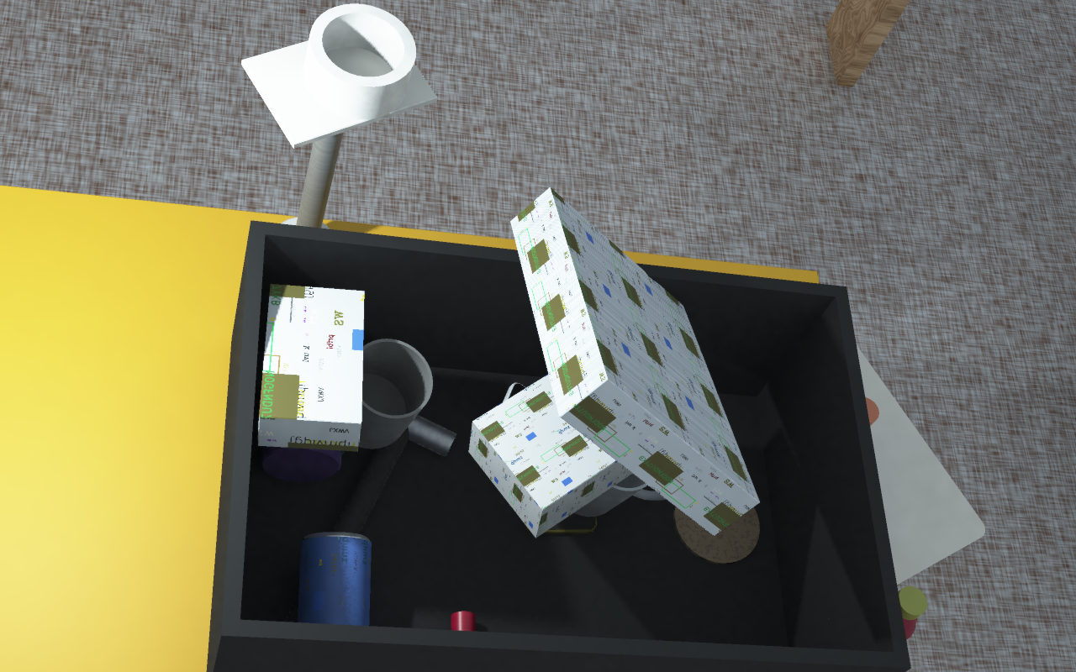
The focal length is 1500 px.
Does the box @ (313, 369) surpass 0.04m in width?
A: Yes
B: No

A

How far is the mug @ (392, 391) from where the picture was taken?
A: 1.50m
B: 0.88m

A

